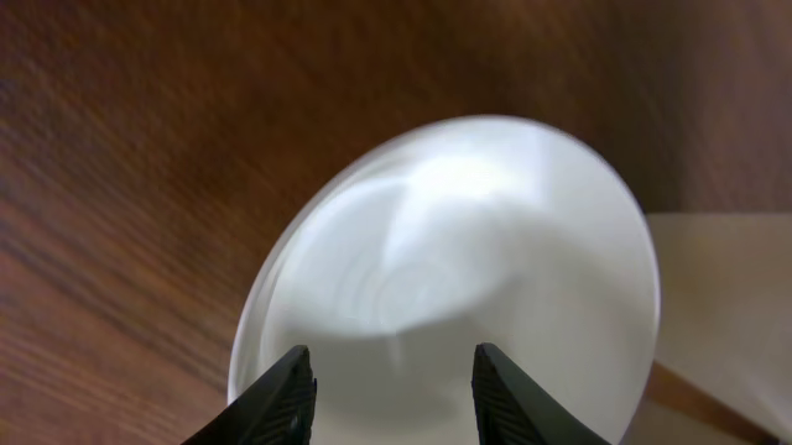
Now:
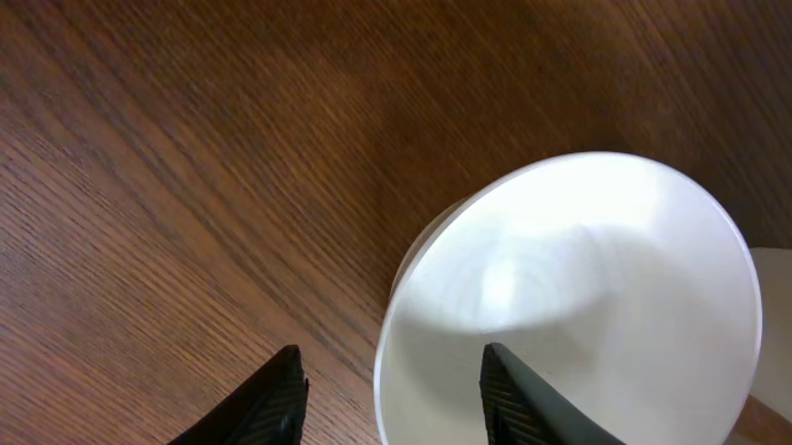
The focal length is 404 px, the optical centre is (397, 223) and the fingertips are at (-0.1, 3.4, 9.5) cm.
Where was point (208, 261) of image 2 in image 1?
[17, 294]
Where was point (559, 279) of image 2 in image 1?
[463, 266]
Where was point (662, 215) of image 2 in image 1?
[554, 184]
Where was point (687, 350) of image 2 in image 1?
[593, 326]
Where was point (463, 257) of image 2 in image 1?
[354, 253]
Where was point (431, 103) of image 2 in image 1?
[297, 75]
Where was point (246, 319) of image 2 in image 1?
[83, 360]
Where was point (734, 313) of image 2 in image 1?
[634, 283]
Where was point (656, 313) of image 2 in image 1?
[561, 291]
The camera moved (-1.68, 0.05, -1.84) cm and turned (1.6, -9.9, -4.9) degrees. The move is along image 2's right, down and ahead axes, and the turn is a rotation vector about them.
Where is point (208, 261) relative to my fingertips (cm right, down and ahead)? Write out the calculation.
In image 1: (17, 294)
Lens distortion: small
Without the rotation = (17, 294) rotated by (-1.6, 9.9, 4.9) degrees = (126, 270)
Parallax in x = 126 - 208 = -82 px
Pixels from centre = 126 - 397 = -271 px
Depth = (focal length * move right - pixels from centre * move ahead) / parallax = (404 * (-1.68) - (-271) * (-1.84)) / (-82) = (-678.72 - 498.64) / (-82) = -1177.36 / (-82) = 14.4 cm
Right of the camera = (x - centre x) * depth / focal length = (208 - 397) * 14.4 / 404 = -6.7 cm
Down from the camera = (y - centre y) * depth / focal length = (261 - 223) * 14.4 / 404 = 1.4 cm
From the fingertips = (right, down, depth) - fingertips = (-6.7, 1.4, 14.4) - (-0.1, 3.4, 9.5) = (-6.6, -2.0, 4.9) cm
Between the fingers? no
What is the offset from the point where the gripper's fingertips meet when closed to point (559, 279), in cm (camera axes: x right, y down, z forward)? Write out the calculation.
In image 1: (463, 266)
Lens distortion: small
Without the rotation = (463, 266) rotated by (-1.6, 9.9, 4.9) degrees = (533, 288)
Parallax in x = 533 - 559 = -26 px
Pixels from centre = 533 - 397 = 136 px
Depth = (focal length * move right - pixels from centre * move ahead) / parallax = (404 * (-1.68) - 136 * (-1.84)) / (-26) = (-678.72 - (-250.24)) / (-26) = -428.48 / (-26) = 16.5 cm
Right of the camera = (x - centre x) * depth / focal length = (559 - 397) * 16.5 / 404 = 6.6 cm
Down from the camera = (y - centre y) * depth / focal length = (279 - 223) * 16.5 / 404 = 2.3 cm
From the fingertips = (right, down, depth) - fingertips = (6.6, 2.3, 16.5) - (-0.1, 3.4, 9.5) = (6.7, -1.1, 7.0) cm
Between the fingers? no
